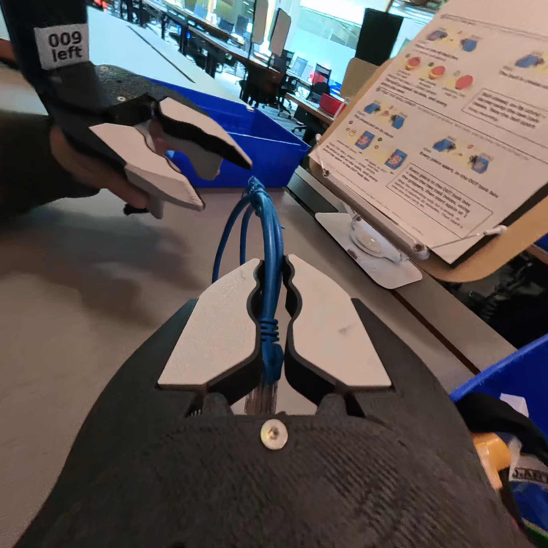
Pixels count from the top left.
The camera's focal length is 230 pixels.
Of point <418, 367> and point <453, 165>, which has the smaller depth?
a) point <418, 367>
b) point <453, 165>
a) point <418, 367>
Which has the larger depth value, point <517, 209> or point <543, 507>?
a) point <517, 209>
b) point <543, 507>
a) point <517, 209>
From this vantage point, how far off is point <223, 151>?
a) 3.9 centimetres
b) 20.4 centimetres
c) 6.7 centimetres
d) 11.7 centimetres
b) 20.4 centimetres
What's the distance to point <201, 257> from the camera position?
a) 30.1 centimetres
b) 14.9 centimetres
a) 30.1 centimetres
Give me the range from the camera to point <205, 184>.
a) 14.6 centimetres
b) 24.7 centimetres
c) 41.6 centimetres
c) 41.6 centimetres
